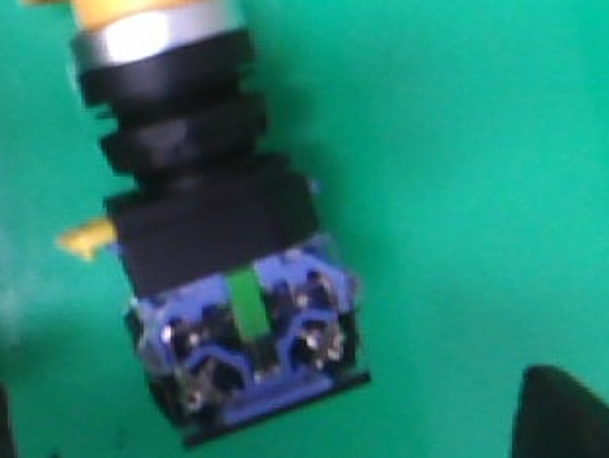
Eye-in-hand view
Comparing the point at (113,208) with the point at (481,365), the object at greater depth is the point at (481,365).
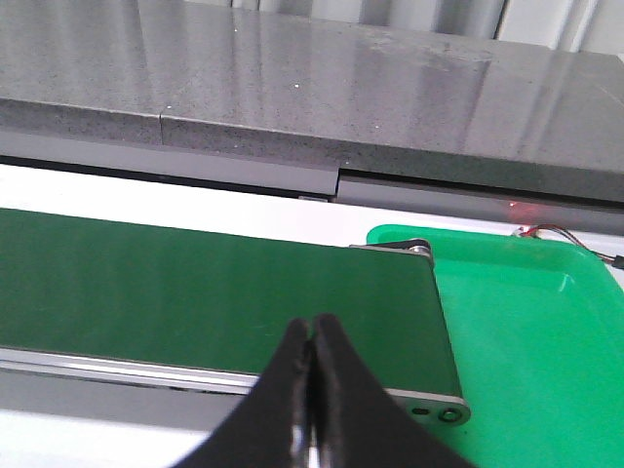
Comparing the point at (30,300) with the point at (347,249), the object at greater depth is the point at (347,249).
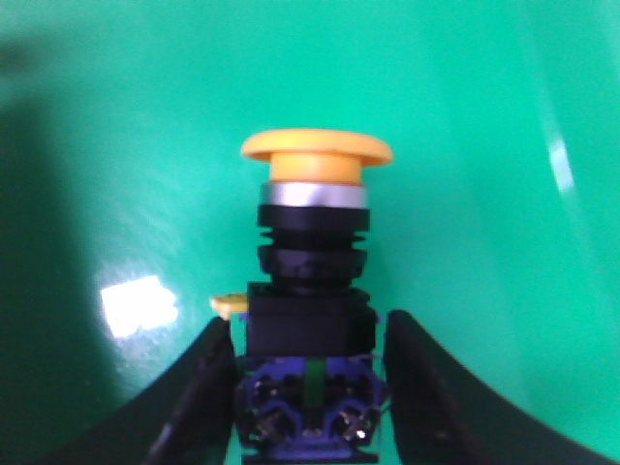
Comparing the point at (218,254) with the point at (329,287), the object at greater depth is the point at (218,254).
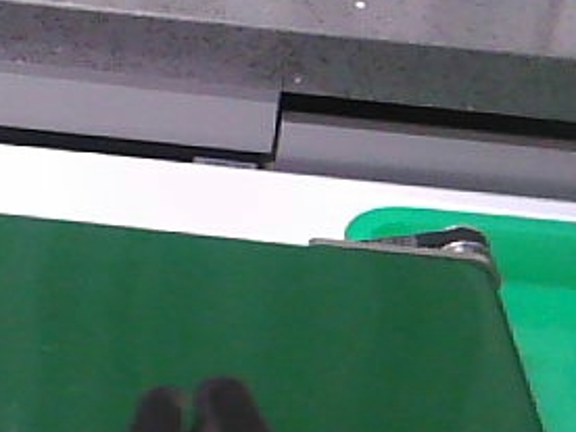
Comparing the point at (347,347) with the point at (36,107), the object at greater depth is the point at (36,107).
